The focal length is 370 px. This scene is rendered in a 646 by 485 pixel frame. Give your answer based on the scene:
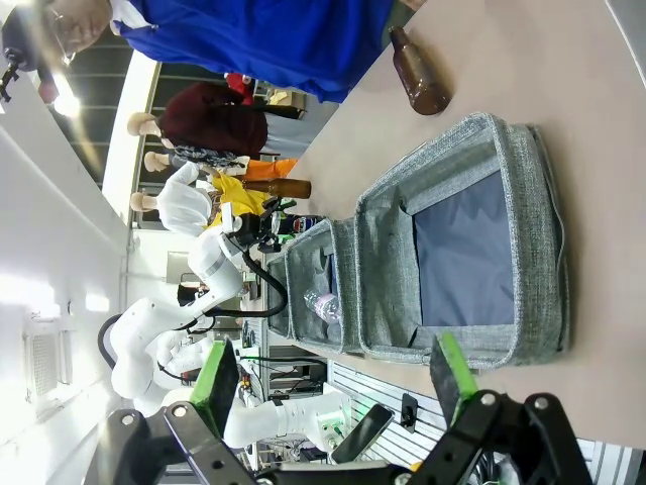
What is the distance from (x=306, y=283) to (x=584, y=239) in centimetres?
64.0

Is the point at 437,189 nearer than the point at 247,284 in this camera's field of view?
Yes

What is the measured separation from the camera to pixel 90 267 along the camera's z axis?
382.0 centimetres

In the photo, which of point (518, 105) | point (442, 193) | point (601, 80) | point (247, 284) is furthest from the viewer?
point (247, 284)

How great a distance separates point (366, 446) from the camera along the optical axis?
2.212ft

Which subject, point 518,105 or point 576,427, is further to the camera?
point 518,105

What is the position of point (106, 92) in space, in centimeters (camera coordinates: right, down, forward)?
(-343.9, -248.5, 469.2)

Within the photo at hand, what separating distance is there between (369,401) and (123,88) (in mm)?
5942

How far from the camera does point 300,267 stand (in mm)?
836

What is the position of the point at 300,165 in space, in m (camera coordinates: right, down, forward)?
(-0.076, -0.270, 1.144)

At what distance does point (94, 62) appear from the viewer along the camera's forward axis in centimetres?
442.3

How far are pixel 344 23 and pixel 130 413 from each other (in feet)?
2.45

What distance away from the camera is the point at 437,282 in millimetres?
460

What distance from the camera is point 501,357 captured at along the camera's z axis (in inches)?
10.86

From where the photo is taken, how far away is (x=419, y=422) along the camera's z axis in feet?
2.31

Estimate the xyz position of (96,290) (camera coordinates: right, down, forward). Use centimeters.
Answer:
(-289.3, 51.7, 401.0)

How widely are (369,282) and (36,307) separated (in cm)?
307.0

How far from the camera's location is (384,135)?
0.62m

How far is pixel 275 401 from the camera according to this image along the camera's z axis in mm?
1104

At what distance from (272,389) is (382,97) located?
231.9 cm

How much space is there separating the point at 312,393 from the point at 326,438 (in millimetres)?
1664

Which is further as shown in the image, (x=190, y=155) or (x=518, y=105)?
(x=190, y=155)

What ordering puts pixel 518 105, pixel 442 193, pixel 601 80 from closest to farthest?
pixel 601 80 → pixel 518 105 → pixel 442 193
